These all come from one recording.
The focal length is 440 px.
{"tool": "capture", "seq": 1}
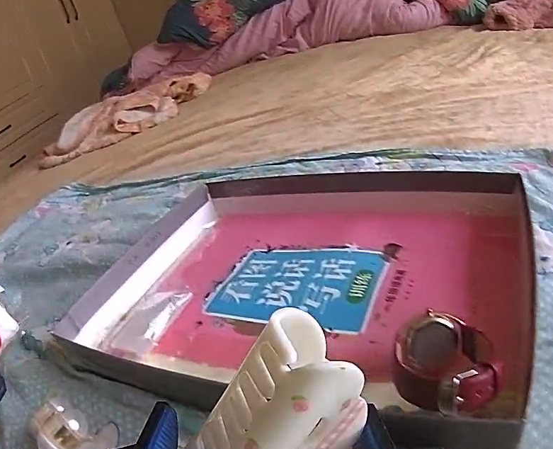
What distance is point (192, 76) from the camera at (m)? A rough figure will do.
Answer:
1.3 meters.
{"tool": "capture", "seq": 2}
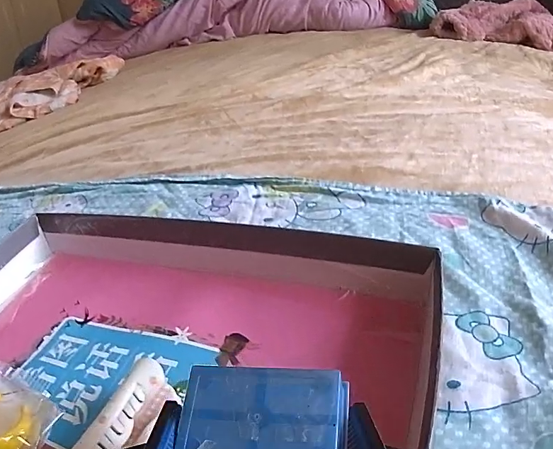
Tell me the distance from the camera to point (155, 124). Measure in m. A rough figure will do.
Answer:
0.6 meters.
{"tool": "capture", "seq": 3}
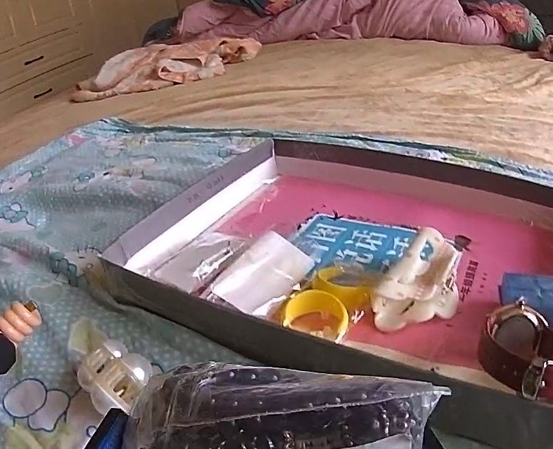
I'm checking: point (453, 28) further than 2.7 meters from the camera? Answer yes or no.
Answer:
No.
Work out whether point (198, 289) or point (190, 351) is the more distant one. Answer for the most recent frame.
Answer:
Point (198, 289).
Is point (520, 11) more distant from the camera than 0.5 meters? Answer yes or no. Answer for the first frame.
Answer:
Yes.
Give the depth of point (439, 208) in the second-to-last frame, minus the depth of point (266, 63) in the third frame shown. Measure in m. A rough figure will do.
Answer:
-0.8 meters.
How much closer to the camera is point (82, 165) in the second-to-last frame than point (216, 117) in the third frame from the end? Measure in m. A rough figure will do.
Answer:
0.4 meters.
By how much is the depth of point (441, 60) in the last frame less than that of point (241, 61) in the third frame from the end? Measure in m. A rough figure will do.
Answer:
0.5 meters.
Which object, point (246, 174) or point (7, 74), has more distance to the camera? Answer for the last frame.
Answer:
Point (7, 74).
